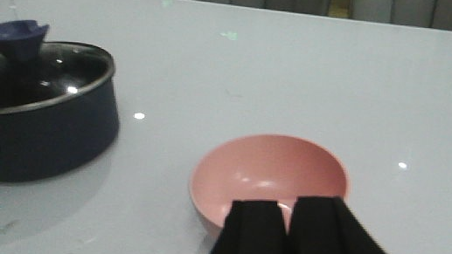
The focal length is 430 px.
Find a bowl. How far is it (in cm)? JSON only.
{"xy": [278, 168], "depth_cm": 41.8}
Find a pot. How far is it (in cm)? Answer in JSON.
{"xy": [59, 117], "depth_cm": 40.3}
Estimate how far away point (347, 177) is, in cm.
35.9
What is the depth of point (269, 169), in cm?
41.7
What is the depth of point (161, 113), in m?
0.56
